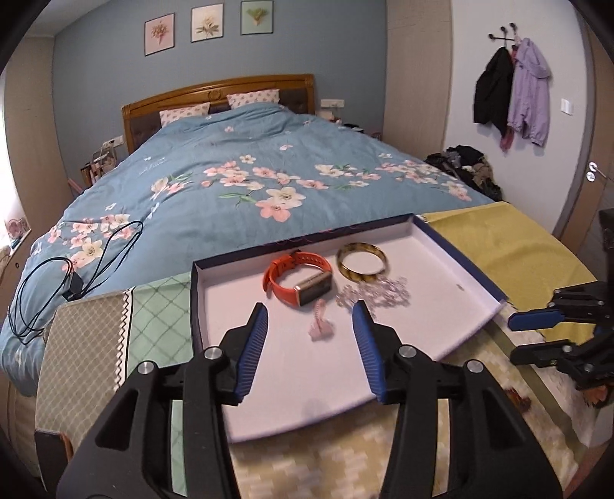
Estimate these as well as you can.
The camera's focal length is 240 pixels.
**Could you check if the surface at <306, 149> is closer to the camera than 1.4 m?**
Yep

**From the viewpoint of this shot, is the surface at <409, 126> under 3 m away?**
Yep

**At what distance from the camera does the surface at <150, 210> appear, in m?**
0.541 m

**How far off is the surface at <170, 281> from whoever took this picture, in m?**
0.243 m

**Which is nearer in depth, the surface at <340, 342> or the surface at <197, 213>?**
The surface at <340, 342>

**What is the distance between the camera and the surface at <416, 197>, in m?**
0.612 m

**Let me check the distance from the surface at <409, 126> to the surface at <170, 281>. Measure in m.**
2.456 m

**need distance the surface at <150, 210> to the surface at <340, 342>
Measure in m.**
0.610 m

